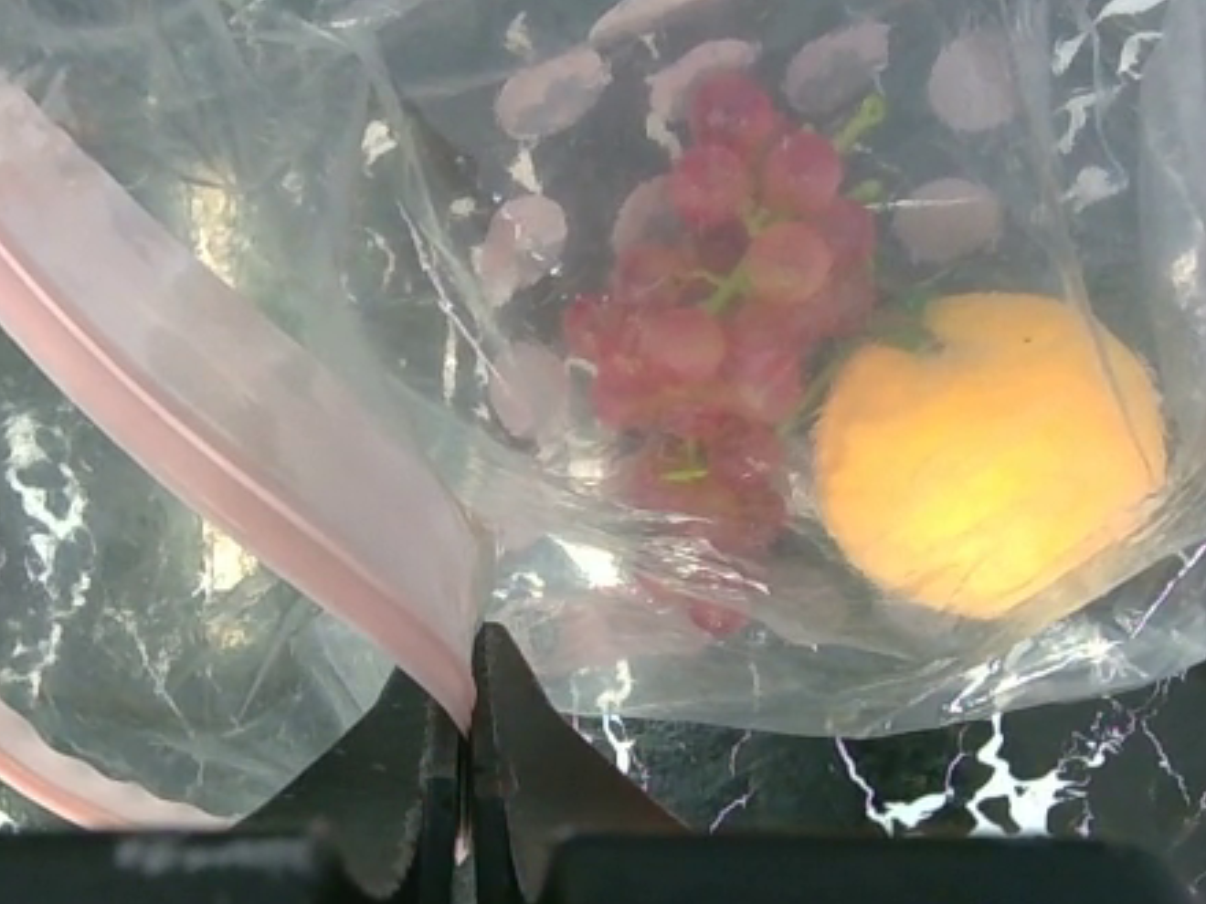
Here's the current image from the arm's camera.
Input: How about the orange-yellow round fruit, does it exceed 70 millimeters across? True or false?
Output: True.
Input: distance from camera to the orange-yellow round fruit? Answer in a sentence.
Output: The range from the camera to the orange-yellow round fruit is 303 millimeters.
